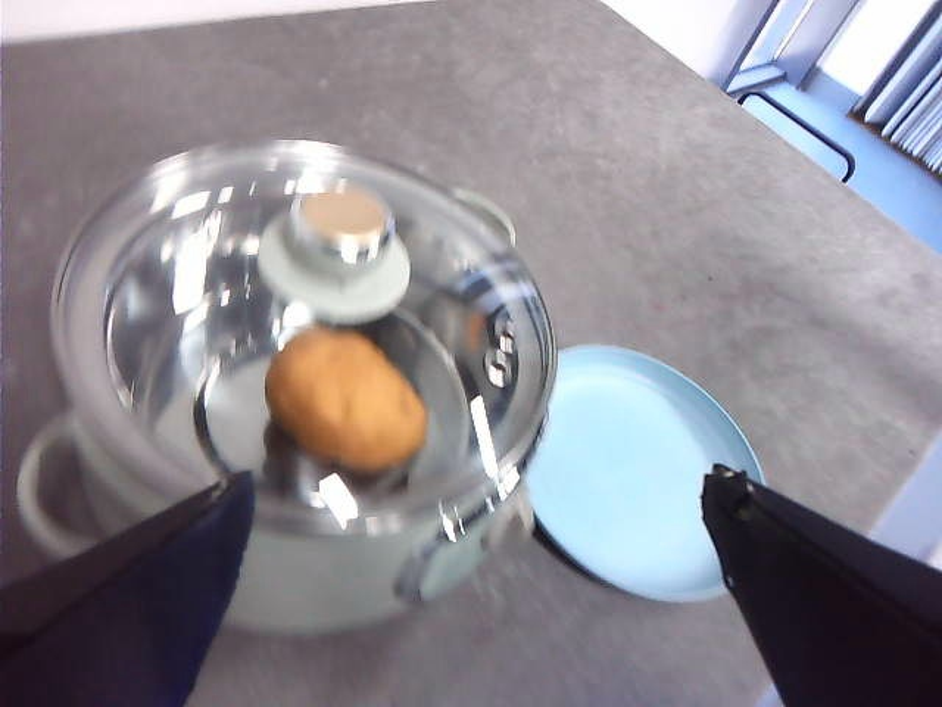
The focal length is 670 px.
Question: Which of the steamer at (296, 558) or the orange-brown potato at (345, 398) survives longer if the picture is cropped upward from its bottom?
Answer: the orange-brown potato

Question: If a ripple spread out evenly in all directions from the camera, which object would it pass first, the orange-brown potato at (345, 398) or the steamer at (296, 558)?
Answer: the steamer

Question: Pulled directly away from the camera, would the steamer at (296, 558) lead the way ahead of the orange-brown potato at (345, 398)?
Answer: no

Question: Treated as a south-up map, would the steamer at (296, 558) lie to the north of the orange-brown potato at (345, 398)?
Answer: yes

